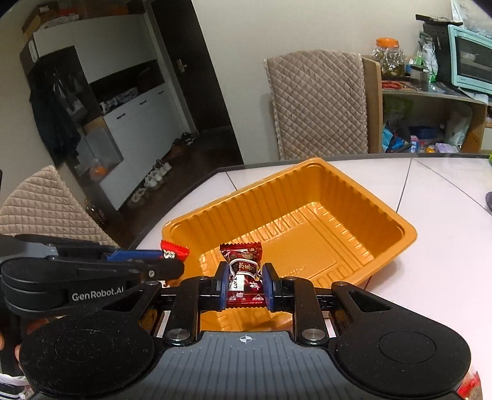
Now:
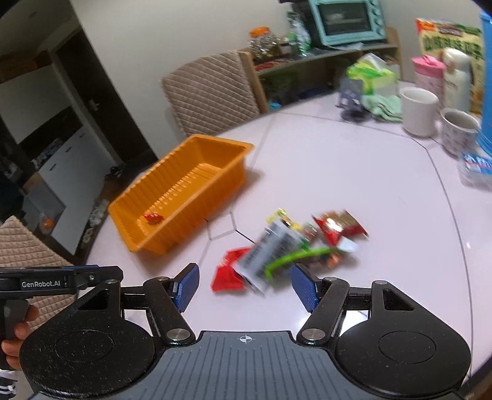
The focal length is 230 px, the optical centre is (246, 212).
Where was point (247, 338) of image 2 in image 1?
on the gripper
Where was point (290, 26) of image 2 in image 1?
[418, 48]
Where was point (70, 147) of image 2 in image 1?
[146, 101]
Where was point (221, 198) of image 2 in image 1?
hidden
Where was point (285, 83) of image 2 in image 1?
[397, 109]
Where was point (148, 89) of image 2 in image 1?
[247, 66]
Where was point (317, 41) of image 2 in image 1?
[445, 77]
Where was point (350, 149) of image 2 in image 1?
out of view
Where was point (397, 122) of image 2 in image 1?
out of view
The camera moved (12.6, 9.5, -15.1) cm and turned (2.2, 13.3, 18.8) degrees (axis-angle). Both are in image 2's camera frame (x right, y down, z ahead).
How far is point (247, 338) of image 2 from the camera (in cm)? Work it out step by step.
In image 1: it moves with the camera, so can't triangulate
Estimated depth ≈ 5.6 cm
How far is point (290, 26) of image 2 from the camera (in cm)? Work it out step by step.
In image 1: (418, 48)
Lens distortion: too large to triangulate
Estimated depth ≈ 101.7 cm
